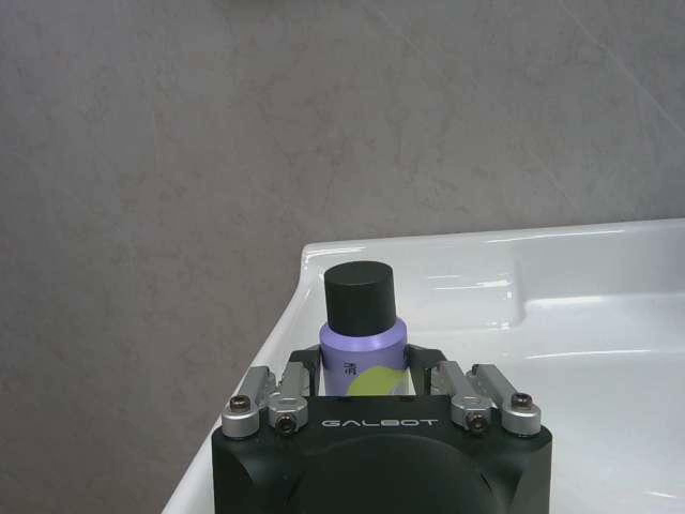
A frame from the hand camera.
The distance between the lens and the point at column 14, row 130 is 46.4 centimetres.
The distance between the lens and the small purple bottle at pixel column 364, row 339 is 19.8 centimetres.
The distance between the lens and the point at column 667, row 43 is 36.4 centimetres.
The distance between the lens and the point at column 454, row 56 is 38.6 centimetres.
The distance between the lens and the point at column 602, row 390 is 33.1 centimetres.
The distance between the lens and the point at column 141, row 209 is 47.7 centimetres.
